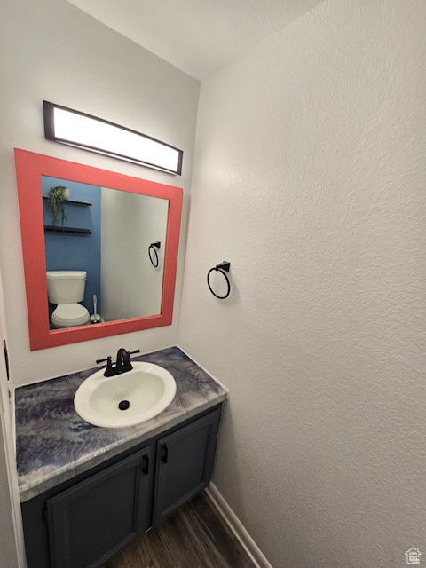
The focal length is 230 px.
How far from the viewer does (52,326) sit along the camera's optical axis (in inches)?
44.8

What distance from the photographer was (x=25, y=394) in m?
1.08

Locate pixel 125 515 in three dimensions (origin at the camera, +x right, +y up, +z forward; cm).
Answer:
(-41, -107, 105)

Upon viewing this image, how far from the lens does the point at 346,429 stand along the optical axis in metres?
0.77

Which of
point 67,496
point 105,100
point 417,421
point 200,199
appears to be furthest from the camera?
point 200,199

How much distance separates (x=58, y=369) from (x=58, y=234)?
2.31ft

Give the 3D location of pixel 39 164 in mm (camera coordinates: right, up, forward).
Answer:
(-716, 493, 936)

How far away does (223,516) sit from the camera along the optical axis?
52.6 inches

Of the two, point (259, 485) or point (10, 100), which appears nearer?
point (10, 100)

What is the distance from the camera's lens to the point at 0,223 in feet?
3.05

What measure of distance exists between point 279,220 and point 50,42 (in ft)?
3.78

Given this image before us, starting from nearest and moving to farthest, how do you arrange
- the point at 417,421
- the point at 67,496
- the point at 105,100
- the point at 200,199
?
the point at 417,421
the point at 67,496
the point at 105,100
the point at 200,199

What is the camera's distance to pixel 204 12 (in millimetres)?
879

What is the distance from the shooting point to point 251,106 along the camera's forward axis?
1.01 m

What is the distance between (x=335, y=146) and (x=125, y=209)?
1.01 metres

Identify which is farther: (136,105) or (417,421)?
(136,105)

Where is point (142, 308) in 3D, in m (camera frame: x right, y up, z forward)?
(-0.45, -0.16, 1.44)

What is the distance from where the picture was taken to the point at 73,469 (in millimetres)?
796

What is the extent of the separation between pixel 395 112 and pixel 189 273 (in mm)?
1144

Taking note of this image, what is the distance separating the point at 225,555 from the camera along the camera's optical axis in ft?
3.89

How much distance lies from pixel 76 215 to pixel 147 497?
141 cm

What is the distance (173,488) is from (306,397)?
93 centimetres

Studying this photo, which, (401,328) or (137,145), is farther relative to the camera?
(137,145)
